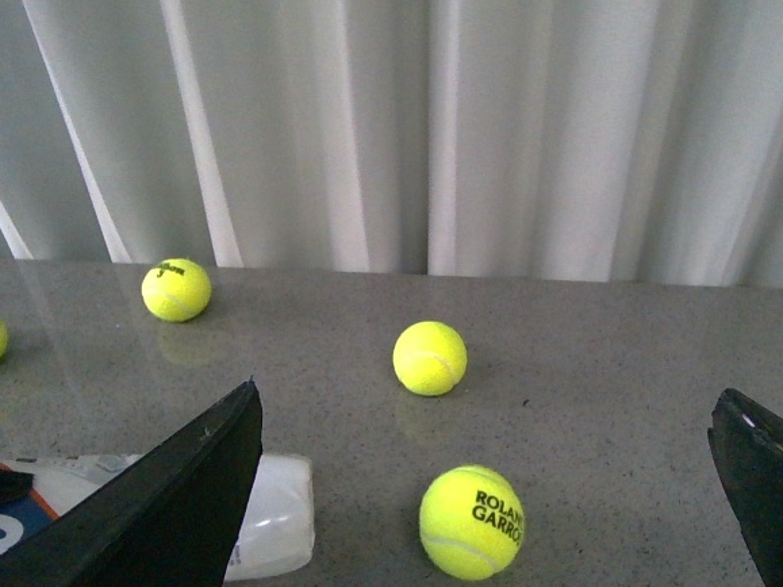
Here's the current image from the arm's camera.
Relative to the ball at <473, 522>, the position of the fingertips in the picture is higher.
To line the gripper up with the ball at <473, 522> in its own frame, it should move 0.016 m to the right and 0.221 m down.
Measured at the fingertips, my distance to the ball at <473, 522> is 0.258 m.
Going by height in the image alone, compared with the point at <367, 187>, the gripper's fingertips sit lower.
